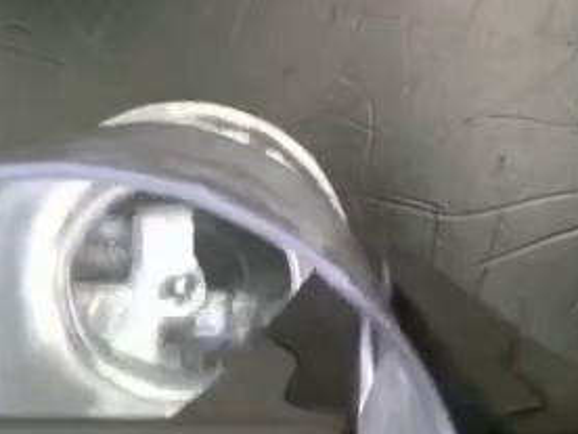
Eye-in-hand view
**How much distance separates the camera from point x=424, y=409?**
About 8.1 centimetres

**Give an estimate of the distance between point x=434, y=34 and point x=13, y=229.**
About 9.5 centimetres

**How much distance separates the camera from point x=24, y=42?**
About 14.4 centimetres

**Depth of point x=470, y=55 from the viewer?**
About 13.7 centimetres

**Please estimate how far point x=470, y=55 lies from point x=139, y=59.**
About 6.9 centimetres

